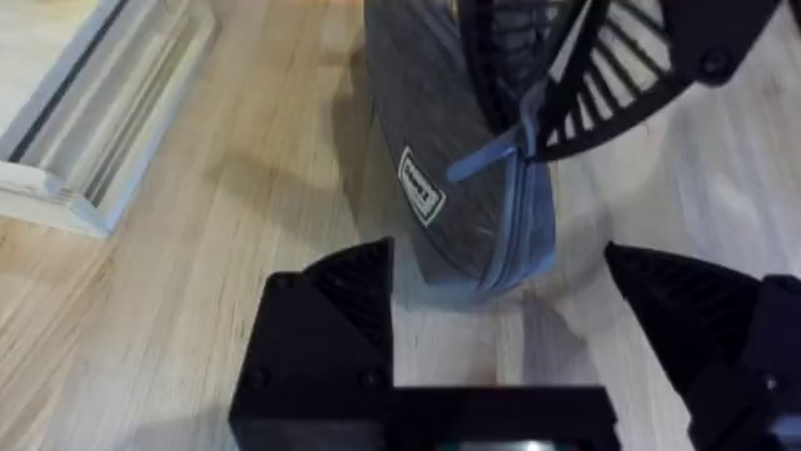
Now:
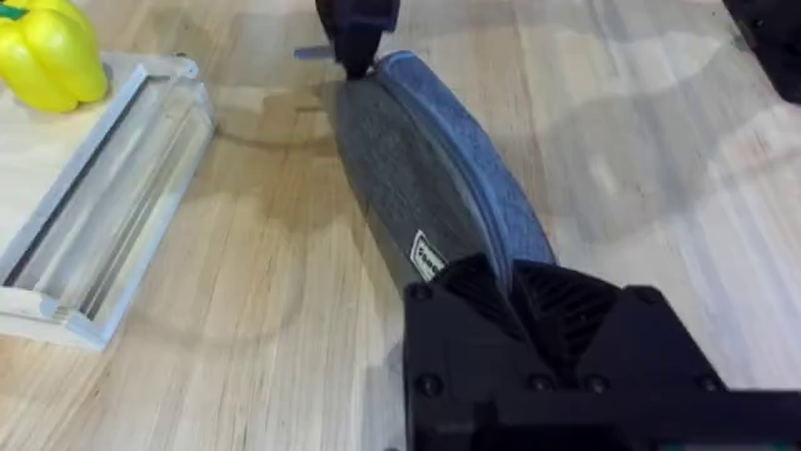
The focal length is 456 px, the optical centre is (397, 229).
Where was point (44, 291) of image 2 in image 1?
[48, 169]
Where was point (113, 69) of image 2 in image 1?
out of view
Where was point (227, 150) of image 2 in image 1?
[230, 51]
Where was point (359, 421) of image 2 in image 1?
hidden
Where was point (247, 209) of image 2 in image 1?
[249, 112]
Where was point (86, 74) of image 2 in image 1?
out of view
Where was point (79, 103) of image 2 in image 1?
out of view
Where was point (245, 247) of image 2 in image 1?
[248, 150]
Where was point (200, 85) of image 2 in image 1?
out of view
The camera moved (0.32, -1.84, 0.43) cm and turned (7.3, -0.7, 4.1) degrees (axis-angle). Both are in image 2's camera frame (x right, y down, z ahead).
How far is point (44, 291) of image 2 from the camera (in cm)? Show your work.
In image 1: (48, 169)
Lens distortion: small
Without the rotation = (48, 169) rotated by (-7.3, 0.7, -4.1) degrees = (57, 252)
Disparity in y = 252 - 291 = -39 px
Pixels from centre = 252 - 229 = 23 px
Depth = (focal length × move down - pixels from centre × move ahead) / disparity = (456 × (-1.84) - 23 × 0.43) / (-39) = (-839.04 - 9.89) / (-39) = -848.93 / (-39) = 21.8 cm
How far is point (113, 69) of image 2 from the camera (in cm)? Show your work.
In image 1: out of view, so can't triangulate
Estimated depth ≈ 29.8 cm
